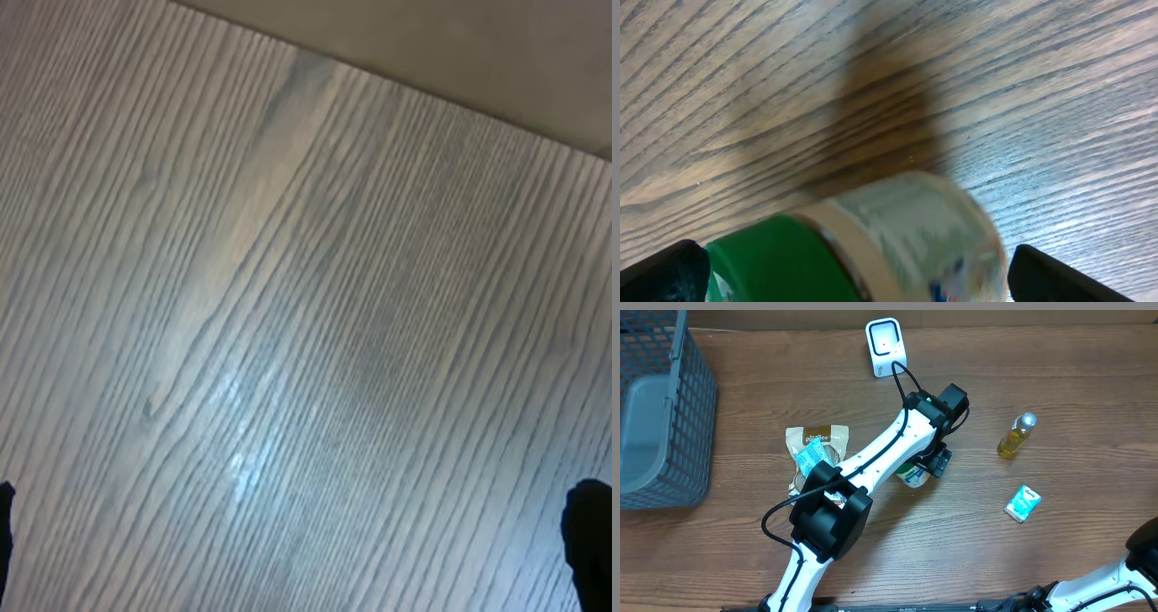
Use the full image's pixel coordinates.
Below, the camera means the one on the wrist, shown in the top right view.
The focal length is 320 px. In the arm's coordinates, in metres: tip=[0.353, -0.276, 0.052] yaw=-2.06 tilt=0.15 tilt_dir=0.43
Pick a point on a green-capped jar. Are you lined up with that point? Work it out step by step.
Green-capped jar: pixel (863, 249)
Where the gripper would land: (851, 259)
Offset right in the picture ≈ 0.004 m
Offset up in the picture ≈ 0.007 m
Picture right, in the arm's axes = (cos(yaw), sin(yaw)) = (cos(-2.06), sin(-2.06)) = (-0.470, -0.883)
Picture up, in the arm's axes = (-sin(yaw), cos(yaw)) = (0.883, -0.470)
Move = offset right × picture right + offset up × picture up = 0.004 × (-0.470, -0.883) + 0.007 × (0.883, -0.470) = (0.004, -0.007) m
Goal = tip + move = (0.353, -0.276) + (0.004, -0.007) = (0.357, -0.283) m
Distance to move = √(0.004² + (-0.007)²) = 0.008 m
Lined up (within 0.02 m)? 0.008 < 0.02, so yes
